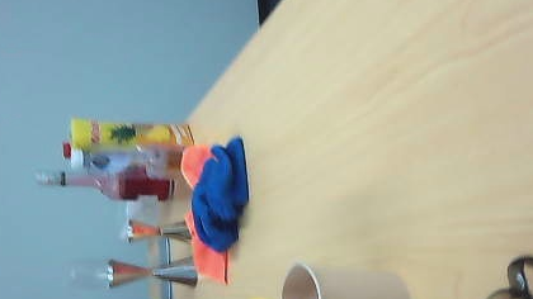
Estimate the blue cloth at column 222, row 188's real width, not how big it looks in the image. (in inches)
3.4 in
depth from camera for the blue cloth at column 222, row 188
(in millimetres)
843 mm
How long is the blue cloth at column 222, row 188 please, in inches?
6.4 in
